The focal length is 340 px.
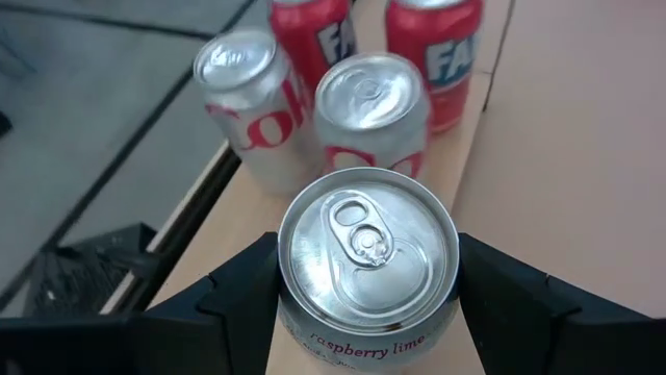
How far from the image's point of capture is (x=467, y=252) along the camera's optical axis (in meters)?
0.093

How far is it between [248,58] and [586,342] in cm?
21.3

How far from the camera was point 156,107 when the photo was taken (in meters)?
1.805

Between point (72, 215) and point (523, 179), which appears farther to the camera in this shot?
point (72, 215)

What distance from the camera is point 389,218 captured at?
0.097 m

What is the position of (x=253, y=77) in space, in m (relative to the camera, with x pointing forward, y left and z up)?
(0.203, 0.050, 0.069)

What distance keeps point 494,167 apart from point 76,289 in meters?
0.747

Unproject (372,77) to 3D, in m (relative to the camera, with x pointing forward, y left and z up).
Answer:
(0.181, -0.019, 0.061)

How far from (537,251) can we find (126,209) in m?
1.617

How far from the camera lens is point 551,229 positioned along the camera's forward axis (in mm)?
291

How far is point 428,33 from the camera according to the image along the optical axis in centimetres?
21.4

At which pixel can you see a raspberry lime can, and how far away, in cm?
(366,259), 8.9 cm

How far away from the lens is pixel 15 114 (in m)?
2.027

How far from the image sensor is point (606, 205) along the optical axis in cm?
29.3

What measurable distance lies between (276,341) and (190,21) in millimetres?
2513

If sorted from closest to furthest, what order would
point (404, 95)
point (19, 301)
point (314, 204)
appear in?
point (314, 204) < point (404, 95) < point (19, 301)

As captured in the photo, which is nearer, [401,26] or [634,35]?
[401,26]

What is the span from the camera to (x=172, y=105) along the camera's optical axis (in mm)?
1790
